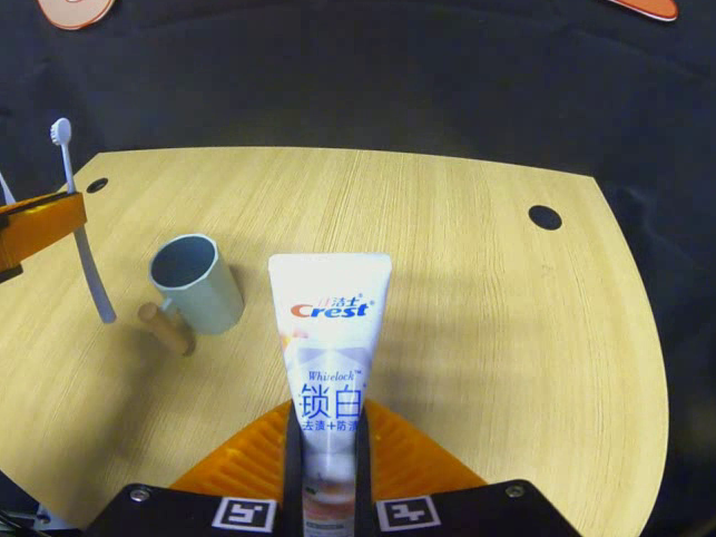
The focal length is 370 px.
Q: Which one is more distant from the lens: the cup at x=196, y=284 or the desktop at x=452, y=287?
A: desktop
Q: Find the distance between the point at x=319, y=132 and the camera. Use centimetres. Digits only.
A: 51.2
Q: Depth ordering question: the toothpaste at x=327, y=343 in front of the point at x=607, y=191 relative to the camera? Yes or no?
A: yes
Q: how far behind the point at x=195, y=397, depth-wise, is the point at x=92, y=314 (centimetres)? Digits only.
A: 6.1
Q: Give an estimate of the distance between the point at x=92, y=314 and the cup at x=196, y=284. Use centimetres. Digits only.
A: 21.4
Q: How far is the point at x=177, y=282 to the point at x=195, y=397 (centimetres)? Digits only.
A: 13.2
Q: What's the spatial distance between the toothpaste at x=327, y=343 and the desktop at x=452, y=287 (centimetres)? Digits only.
A: 27.9
Q: From where the camera is, is the point at x=177, y=282 the more distant one compared to the point at x=540, y=408? Yes or no?
A: yes
